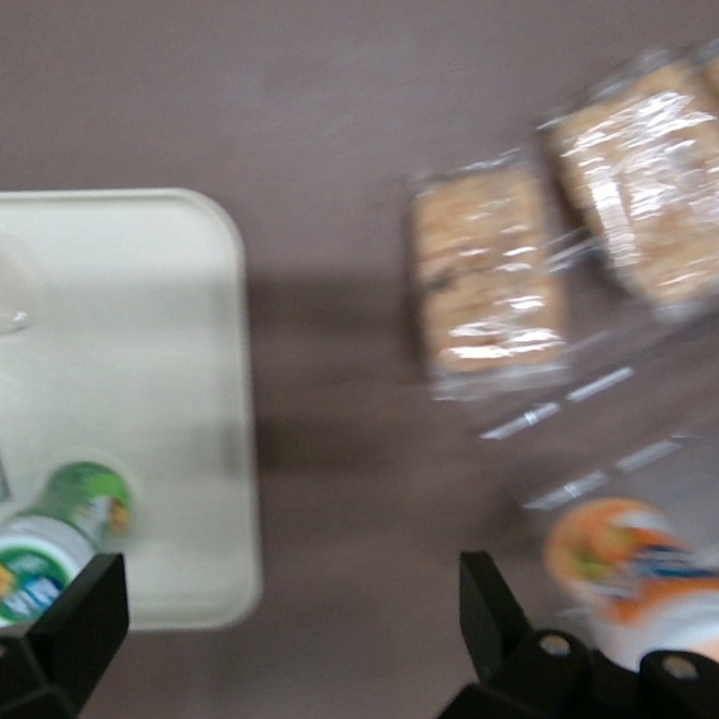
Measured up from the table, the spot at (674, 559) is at 13.6 cm.
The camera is 32.1 cm above the table.
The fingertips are 18.6 cm off the table.
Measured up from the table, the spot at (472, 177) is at 1.6 cm.
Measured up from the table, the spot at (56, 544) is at 8.0 cm.
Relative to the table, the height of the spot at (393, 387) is 0.0 cm.
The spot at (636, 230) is 3.7 cm above the table.
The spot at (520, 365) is 6.0 cm above the table.
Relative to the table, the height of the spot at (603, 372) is 0.0 cm.
